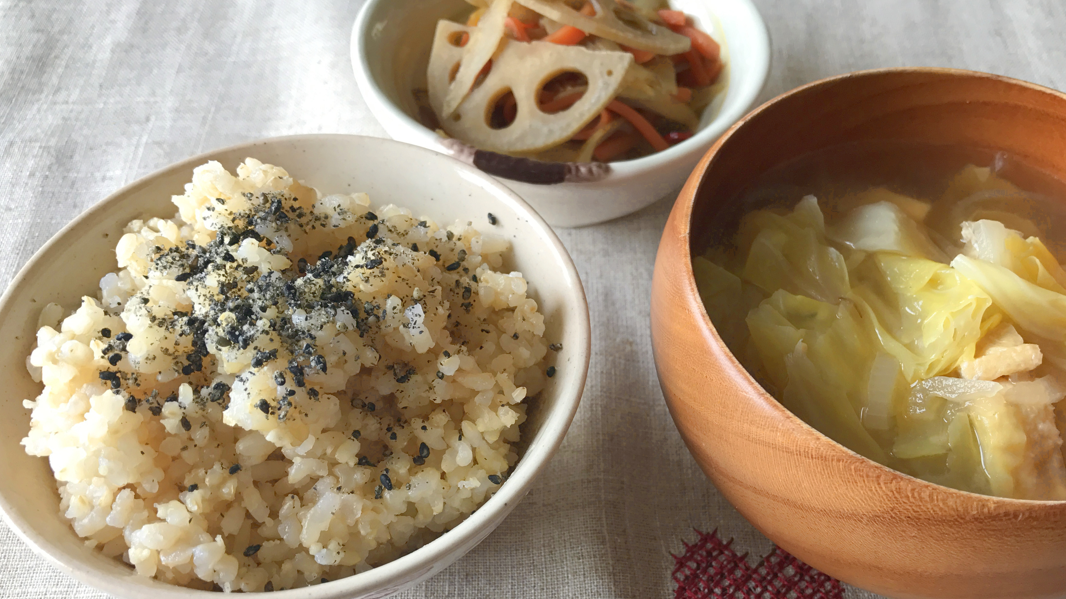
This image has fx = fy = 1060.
Query: Hey, which is nearer the camera, the spot at x=709, y=509 or the cooked rice?
[a] the spot at x=709, y=509
[b] the cooked rice
Result: [b]
Query: Estimate the distance between the camera and the spot at x=749, y=293.
[a] 79.1 cm
[b] 42.2 cm
[c] 22.5 cm
[d] 148.4 cm
Result: [c]
Query: Report the depth value at the spot at x=445, y=592.
[a] 46.1 cm
[b] 22.5 cm
Result: [b]
Query: the spot at x=797, y=591 further than 10 cm from cam
[a] Yes
[b] No
Result: [a]
Query: Tell me how far it is between the spot at x=709, y=509 and the cooked rice located at x=283, y=385.
[a] 9.8 cm
[b] 18.5 cm
Result: [a]
